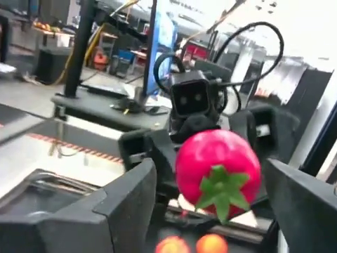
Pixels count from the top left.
remaining end effector advance to the tomato @ <218, 168> - 3.6 cm
left-right and up-down from the tool axis to the tomato @ <218, 168> - right by 0.8 cm / down by 2.1 cm
